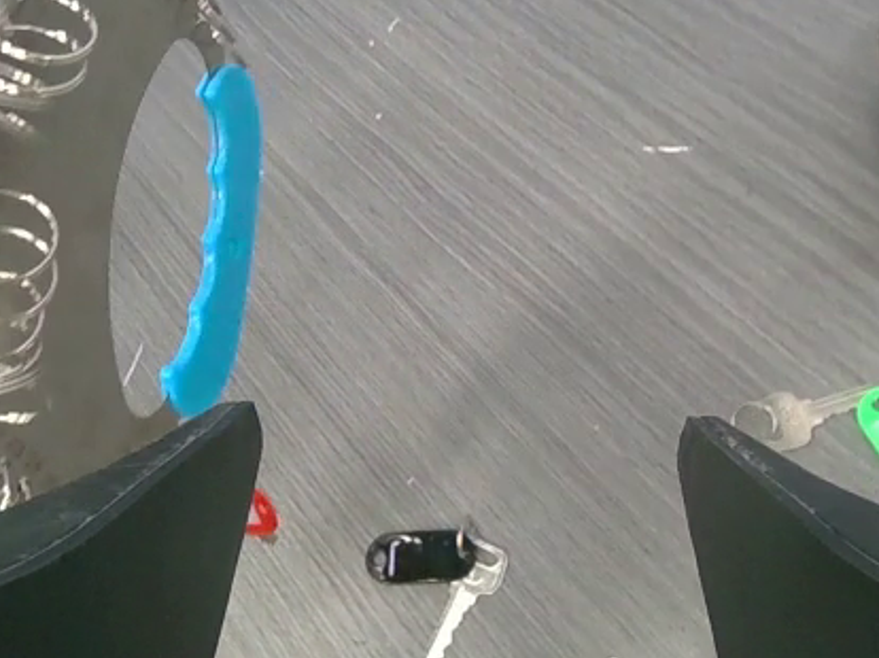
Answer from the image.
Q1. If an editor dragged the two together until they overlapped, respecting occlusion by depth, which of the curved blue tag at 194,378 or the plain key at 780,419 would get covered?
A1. The plain key

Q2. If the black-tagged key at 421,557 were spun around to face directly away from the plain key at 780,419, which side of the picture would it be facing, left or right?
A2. Left

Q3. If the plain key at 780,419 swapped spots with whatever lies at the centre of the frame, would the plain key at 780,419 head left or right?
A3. Left

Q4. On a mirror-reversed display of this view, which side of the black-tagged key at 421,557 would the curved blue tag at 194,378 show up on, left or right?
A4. Right

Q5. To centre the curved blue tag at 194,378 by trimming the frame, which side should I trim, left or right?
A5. Right

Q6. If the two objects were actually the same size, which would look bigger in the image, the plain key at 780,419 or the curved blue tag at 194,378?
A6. The curved blue tag

